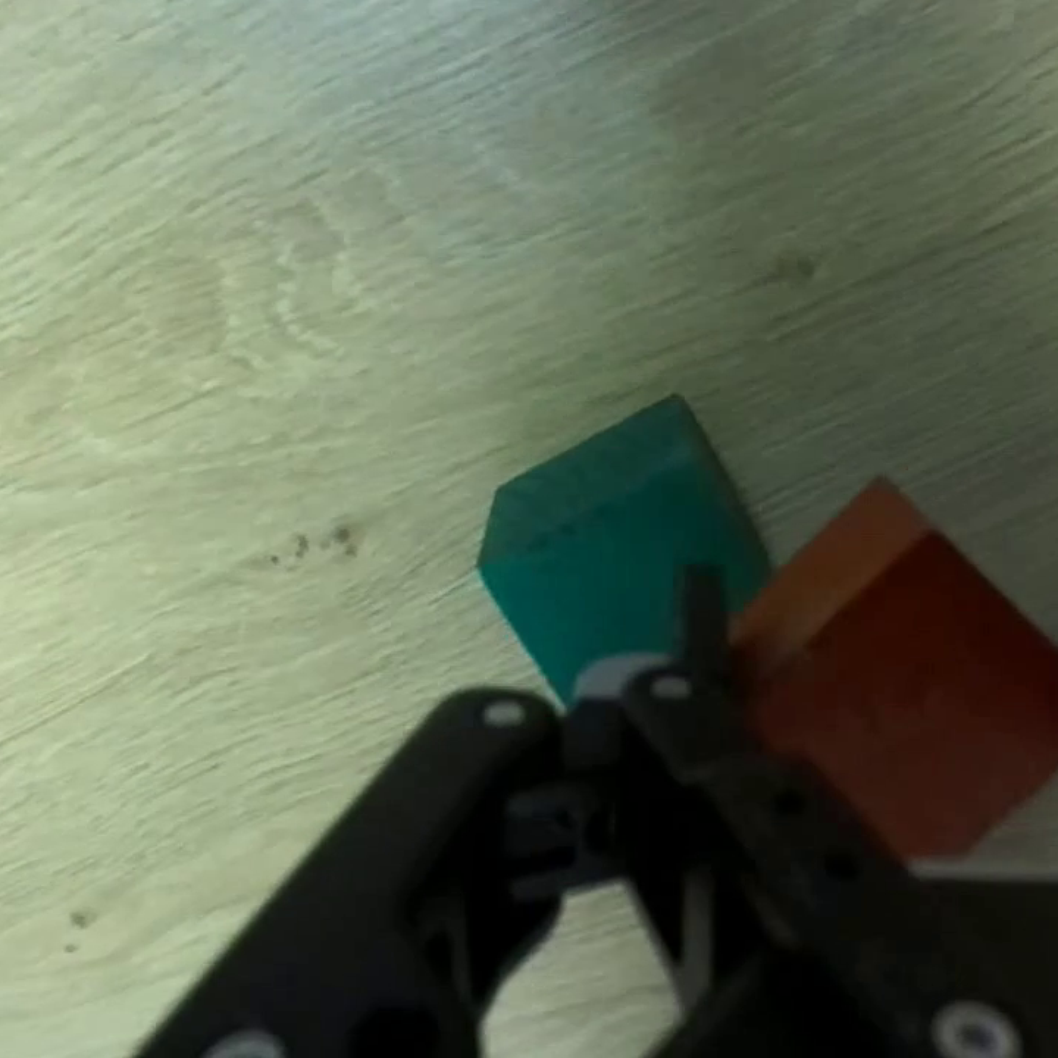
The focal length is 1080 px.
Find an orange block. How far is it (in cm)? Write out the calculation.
Pixel: (911, 685)
Opposite edges: (783, 569), (1021, 803)
Apparent size = sqrt((1021 - 783)^2 + (803 - 569)^2) = 334 px
Actual size: about 4.9 cm
Distance = focal length * actual size / apparent size = 1080 * 4.9 / 334 = 15.8 cm
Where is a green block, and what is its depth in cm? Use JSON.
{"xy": [617, 516], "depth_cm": 21.2}
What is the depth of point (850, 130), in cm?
24.0
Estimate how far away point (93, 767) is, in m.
0.284
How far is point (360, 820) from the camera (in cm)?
9.9
